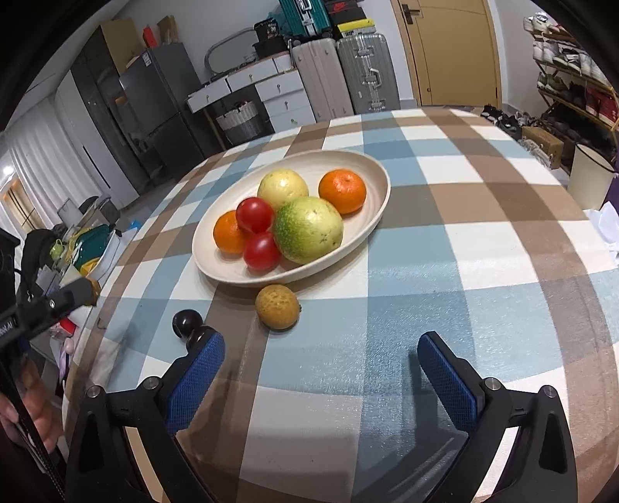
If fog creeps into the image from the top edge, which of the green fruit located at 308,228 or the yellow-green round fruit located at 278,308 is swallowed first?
the green fruit
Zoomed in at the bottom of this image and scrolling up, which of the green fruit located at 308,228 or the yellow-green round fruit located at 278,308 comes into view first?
the yellow-green round fruit
